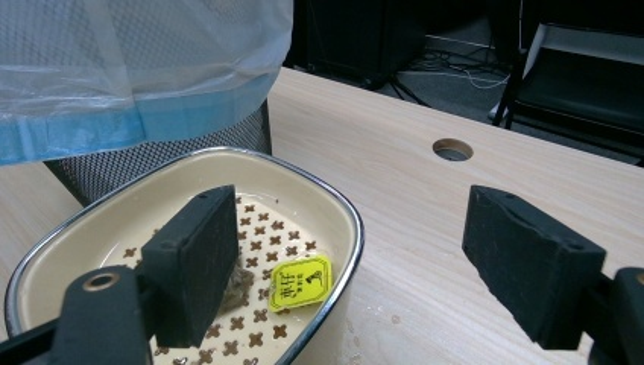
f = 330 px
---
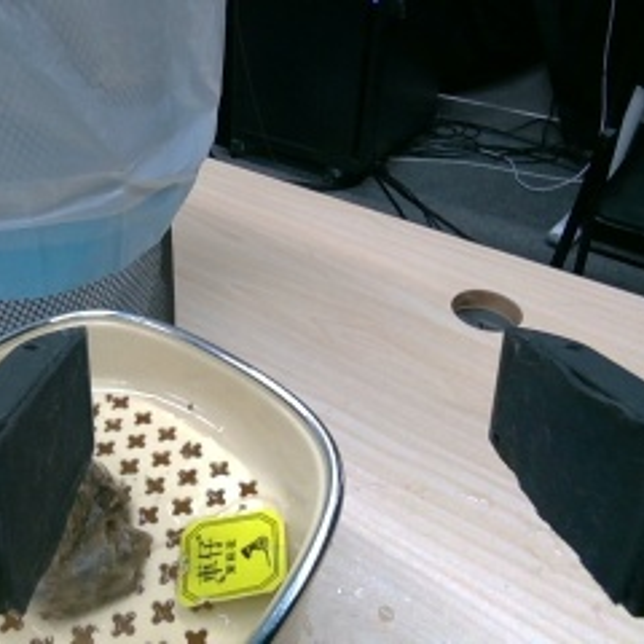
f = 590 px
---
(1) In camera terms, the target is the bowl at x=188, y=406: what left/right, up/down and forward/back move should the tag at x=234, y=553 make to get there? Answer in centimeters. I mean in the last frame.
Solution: left by 1.8 / up by 3.6 / forward by 5.0
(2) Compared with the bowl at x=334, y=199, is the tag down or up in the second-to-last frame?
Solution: down
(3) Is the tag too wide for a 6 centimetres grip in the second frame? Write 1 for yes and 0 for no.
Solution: 0
